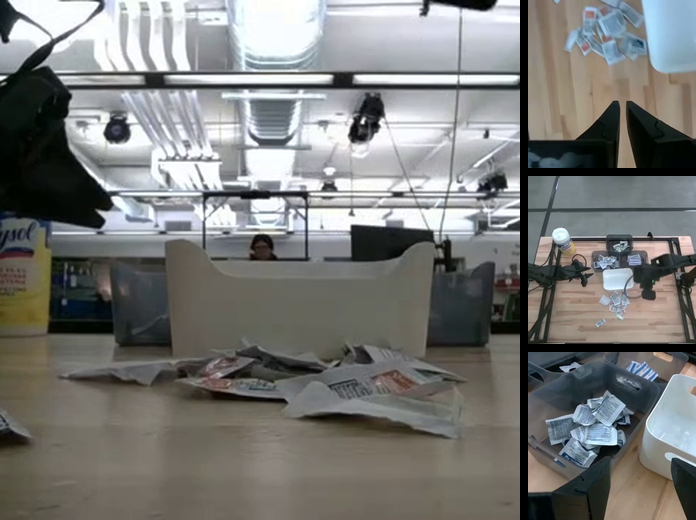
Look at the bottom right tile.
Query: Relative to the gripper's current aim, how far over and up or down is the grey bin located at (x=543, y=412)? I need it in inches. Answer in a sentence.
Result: The end effector points straight at the grey bin located at (x=543, y=412) after shifting 5.7 in to the left and 0.5 in up.
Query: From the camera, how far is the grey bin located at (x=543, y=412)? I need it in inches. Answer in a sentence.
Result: Relative to the camera, the grey bin located at (x=543, y=412) sits at a depth of 9.3 in.
